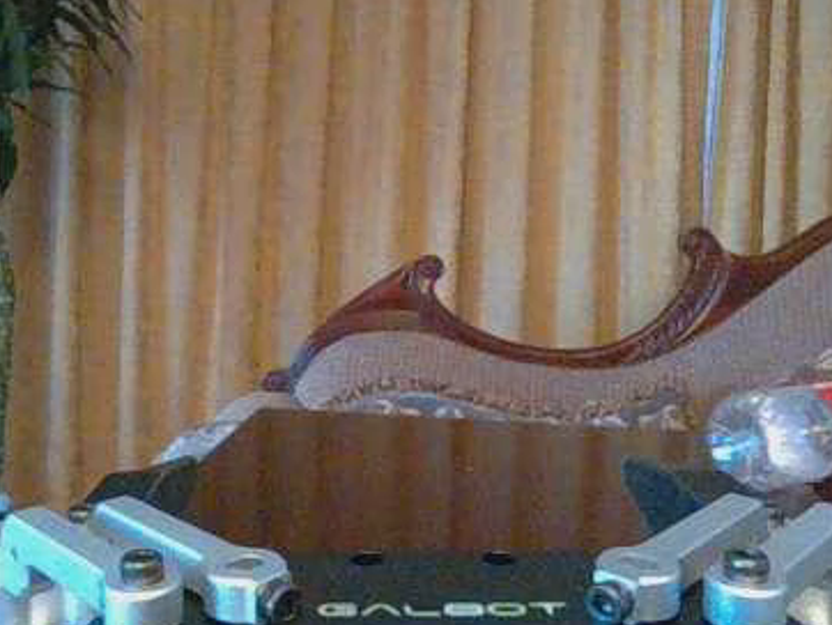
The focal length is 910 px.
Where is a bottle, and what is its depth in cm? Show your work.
Pixel: (773, 437)
Opposite edges: (816, 384), (829, 477)
Apparent span = sqrt((829 - 816)^2 + (477 - 384)^2) = 94 px
Physical span ≈ 6.2 cm
Distance = focal length * physical span / apparent span = 910 * 6.2 / 94 = 60.0 cm
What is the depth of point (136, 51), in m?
2.494
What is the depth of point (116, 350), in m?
2.524
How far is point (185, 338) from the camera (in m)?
2.532
